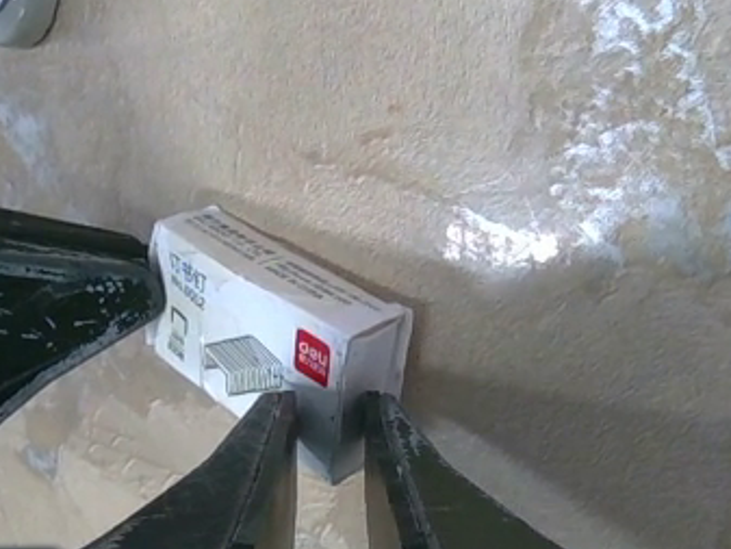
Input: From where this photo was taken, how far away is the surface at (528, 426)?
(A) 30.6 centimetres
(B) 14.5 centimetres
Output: B
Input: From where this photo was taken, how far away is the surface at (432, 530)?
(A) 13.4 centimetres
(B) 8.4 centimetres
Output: B
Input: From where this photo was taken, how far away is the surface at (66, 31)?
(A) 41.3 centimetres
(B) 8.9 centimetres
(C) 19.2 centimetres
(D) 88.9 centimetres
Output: C
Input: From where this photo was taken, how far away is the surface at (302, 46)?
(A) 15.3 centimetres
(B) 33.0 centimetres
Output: A
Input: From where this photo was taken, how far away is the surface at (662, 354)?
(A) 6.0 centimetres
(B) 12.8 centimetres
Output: B
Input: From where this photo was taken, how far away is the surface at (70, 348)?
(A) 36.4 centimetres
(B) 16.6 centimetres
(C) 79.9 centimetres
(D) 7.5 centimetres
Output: B
